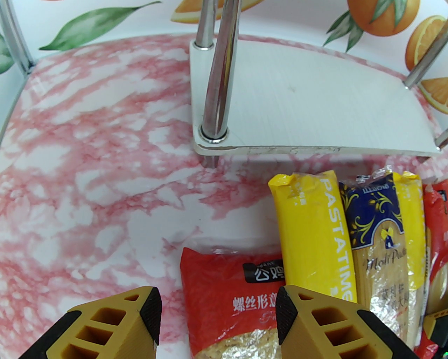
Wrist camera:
Q: If a hand at the photo's centre retreats from the yellow pack @ <312, 224>, does it go right or left?
a) right
b) left
A: b) left
Q: If a hook dragged the yellow pack @ <312, 224> horizontally until it reached the nearer side edge of the picture, would it move left or right?
a) right
b) left
A: a) right
